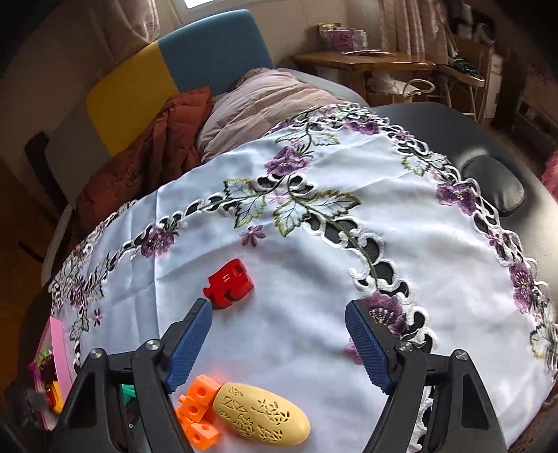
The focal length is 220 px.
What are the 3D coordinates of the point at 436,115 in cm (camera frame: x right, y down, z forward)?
(32.5, -26.5, 28.9)

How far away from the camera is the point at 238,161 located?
31.1 centimetres

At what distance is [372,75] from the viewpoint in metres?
0.63

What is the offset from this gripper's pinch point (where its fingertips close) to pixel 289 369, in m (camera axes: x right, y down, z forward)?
(0.008, 0.063, 0.020)

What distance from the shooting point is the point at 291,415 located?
0.362 ft

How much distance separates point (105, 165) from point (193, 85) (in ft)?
1.47

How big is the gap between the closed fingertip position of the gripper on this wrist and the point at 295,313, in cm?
5.2

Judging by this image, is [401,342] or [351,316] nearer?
[401,342]

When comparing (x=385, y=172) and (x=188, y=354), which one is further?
(x=385, y=172)

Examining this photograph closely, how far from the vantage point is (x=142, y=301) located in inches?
8.51

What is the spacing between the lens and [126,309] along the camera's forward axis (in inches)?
8.42

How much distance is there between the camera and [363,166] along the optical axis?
0.24 m

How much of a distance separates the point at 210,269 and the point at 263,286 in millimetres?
64

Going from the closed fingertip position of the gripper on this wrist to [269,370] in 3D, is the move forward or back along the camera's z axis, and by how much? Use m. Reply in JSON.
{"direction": "forward", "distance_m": 0.023}

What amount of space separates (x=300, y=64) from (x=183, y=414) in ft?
3.99

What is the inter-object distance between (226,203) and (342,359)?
218mm

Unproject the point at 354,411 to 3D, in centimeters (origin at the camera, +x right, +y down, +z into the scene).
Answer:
(5.7, 12.5, 11.6)

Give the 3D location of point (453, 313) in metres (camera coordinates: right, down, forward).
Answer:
(0.151, 0.060, 0.130)

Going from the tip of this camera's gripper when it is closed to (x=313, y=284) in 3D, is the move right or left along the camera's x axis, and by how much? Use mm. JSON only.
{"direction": "right", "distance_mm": 30}

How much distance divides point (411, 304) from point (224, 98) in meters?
0.69

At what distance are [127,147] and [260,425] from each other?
0.95m

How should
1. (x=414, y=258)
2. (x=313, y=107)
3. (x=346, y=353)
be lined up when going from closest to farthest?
(x=346, y=353), (x=414, y=258), (x=313, y=107)

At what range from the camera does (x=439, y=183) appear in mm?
204

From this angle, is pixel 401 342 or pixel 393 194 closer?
pixel 401 342

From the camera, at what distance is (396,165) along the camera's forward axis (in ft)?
0.77

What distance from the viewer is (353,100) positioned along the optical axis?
0.39m

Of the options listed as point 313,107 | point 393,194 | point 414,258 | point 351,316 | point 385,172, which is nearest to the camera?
point 351,316
